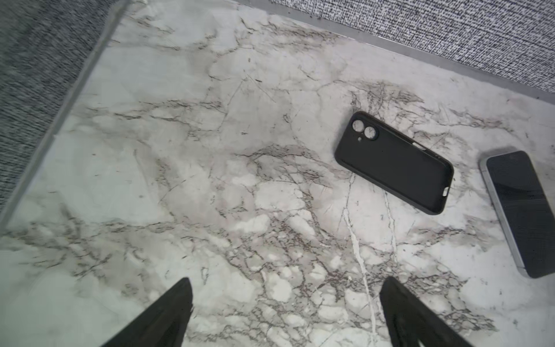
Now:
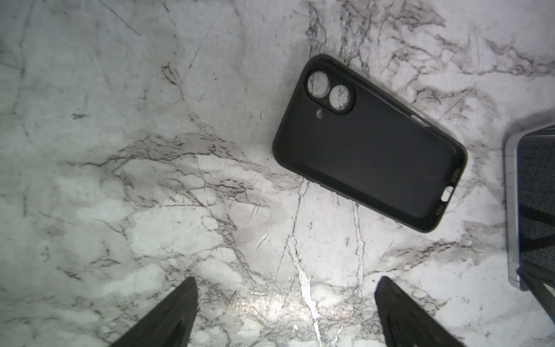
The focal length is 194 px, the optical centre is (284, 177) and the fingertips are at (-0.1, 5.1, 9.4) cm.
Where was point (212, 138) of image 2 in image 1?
[303, 147]
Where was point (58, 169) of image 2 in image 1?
[229, 156]
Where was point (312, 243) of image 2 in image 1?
[359, 215]
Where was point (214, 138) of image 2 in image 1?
[304, 148]
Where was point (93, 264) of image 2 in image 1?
[233, 209]
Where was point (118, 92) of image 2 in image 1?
[262, 124]
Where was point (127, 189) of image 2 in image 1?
[258, 169]
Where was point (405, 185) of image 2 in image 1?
[416, 184]
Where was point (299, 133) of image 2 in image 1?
[349, 148]
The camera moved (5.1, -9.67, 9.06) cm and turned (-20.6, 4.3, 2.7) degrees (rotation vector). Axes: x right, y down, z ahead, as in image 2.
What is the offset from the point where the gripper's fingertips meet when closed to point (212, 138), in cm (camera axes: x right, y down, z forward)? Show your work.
In image 1: (303, 147)
Lens distortion: small
With the camera's turn undone = (303, 147) rotated by (20.6, -4.3, -2.7) degrees = (286, 67)
Shift in x = 286 - 212 = 74 px
Pixels from centre = 286 - 284 = 2 px
Depth = (focal length * move right - pixels from centre * move ahead) / shift = (194 * 5.1 - 2 * 9.06) / 74 = (989.4 - 18.12) / 74 = 971.28 / 74 = 13.1 cm
Right of the camera = (x - centre x) * depth / focal length = (212 - 284) * 13.1 / 194 = -4.9 cm
Down from the camera = (y - centre y) * depth / focal length = (138 - 177) * 13.1 / 194 = -2.6 cm
From the fingertips = (right, down, depth) - fingertips = (-4.9, -2.6, 13.1) - (-0.1, 5.1, 9.4) = (-4.8, -7.7, 3.7) cm
Would closing now pinch that exact spot? no
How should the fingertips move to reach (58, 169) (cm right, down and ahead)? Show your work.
In image 1: (229, 156)
Lens distortion: small
With the camera's turn undone = (229, 156) rotated by (20.6, -4.3, -2.7) degrees = (203, 81)
Shift in x = 203 - 58 = 145 px
Pixels from centre = 203 - 284 = -81 px
Depth = (focal length * move right - pixels from centre * move ahead) / shift = (194 * 5.1 - (-81) * 9.06) / 145 = (989.4 - (-733.86)) / 145 = 1723.26 / 145 = 11.9 cm
Right of the camera = (x - centre x) * depth / focal length = (58 - 284) * 11.9 / 194 = -13.9 cm
Down from the camera = (y - centre y) * depth / focal length = (169 - 177) * 11.9 / 194 = -0.5 cm
From the fingertips = (right, down, depth) - fingertips = (-13.9, -0.5, 11.9) - (-0.1, 5.1, 9.4) = (-13.8, -5.6, 2.5) cm
Would closing now pinch that exact spot? no
